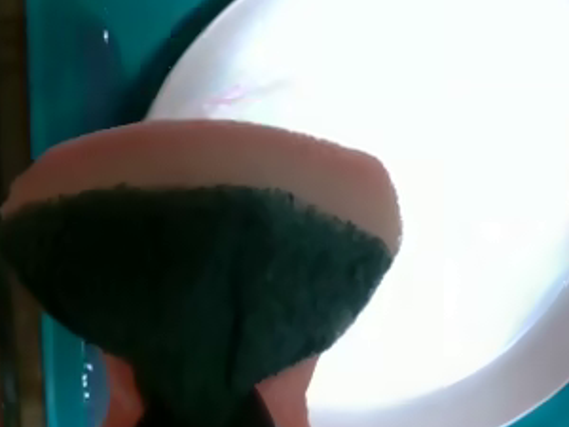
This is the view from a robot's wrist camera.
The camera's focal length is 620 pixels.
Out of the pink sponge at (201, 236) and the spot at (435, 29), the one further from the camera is the spot at (435, 29).
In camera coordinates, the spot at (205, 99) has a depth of 20.2 cm.
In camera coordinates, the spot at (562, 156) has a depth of 23.2 cm.
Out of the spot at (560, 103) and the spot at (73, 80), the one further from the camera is the spot at (560, 103).
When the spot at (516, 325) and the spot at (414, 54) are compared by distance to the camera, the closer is the spot at (414, 54).
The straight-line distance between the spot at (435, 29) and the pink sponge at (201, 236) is 15.4 cm.
